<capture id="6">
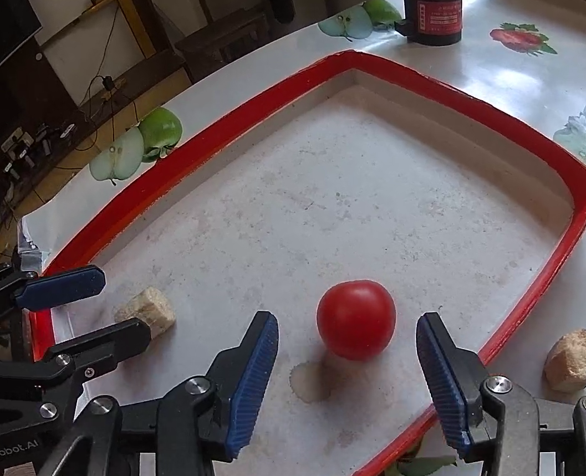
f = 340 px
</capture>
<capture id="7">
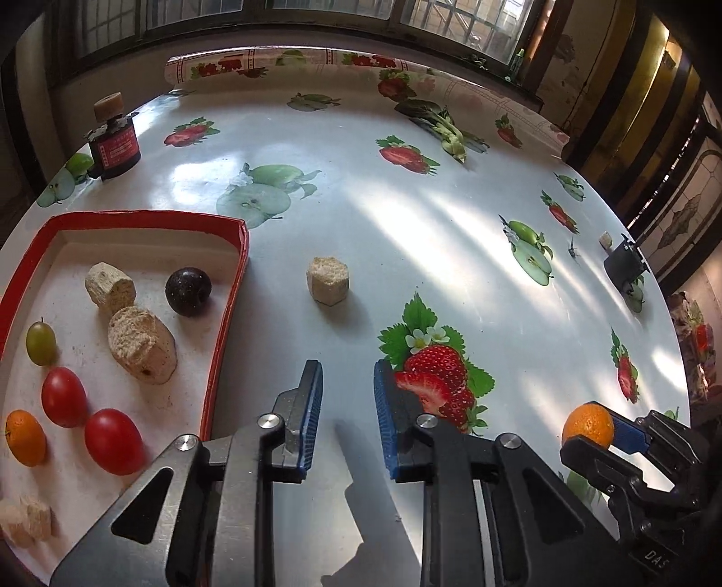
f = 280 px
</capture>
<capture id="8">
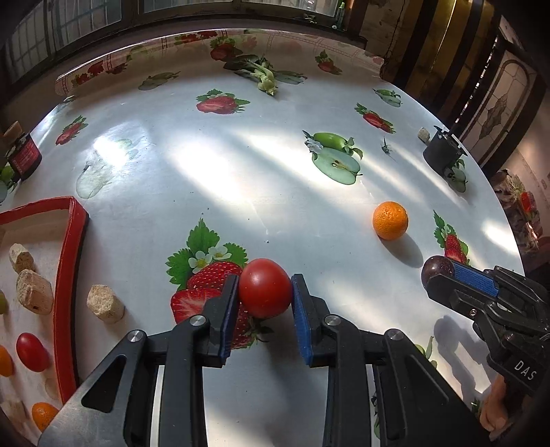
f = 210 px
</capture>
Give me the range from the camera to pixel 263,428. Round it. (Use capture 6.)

Approx. 13 cm.

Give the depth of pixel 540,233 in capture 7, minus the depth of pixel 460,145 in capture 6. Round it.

8 cm.

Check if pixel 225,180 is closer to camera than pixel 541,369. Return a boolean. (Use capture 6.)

False

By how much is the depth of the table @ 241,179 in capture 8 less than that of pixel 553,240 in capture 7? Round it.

8 cm.

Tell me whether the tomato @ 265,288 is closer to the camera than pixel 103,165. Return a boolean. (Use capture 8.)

True

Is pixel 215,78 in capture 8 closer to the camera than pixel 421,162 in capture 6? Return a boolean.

False

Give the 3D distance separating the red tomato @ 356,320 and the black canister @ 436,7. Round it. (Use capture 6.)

Approx. 28 cm.

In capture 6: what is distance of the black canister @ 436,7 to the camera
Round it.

Approx. 24 cm.

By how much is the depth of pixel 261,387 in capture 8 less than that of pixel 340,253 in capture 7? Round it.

9 cm.

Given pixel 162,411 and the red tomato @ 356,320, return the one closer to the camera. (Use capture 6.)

Pixel 162,411.

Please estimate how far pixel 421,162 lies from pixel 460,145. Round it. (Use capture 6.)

Approx. 3 cm.

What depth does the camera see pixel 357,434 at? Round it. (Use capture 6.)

Approx. 12 cm.

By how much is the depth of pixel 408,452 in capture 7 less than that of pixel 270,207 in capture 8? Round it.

11 cm.

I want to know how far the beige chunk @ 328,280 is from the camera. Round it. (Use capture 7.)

Approx. 15 cm.

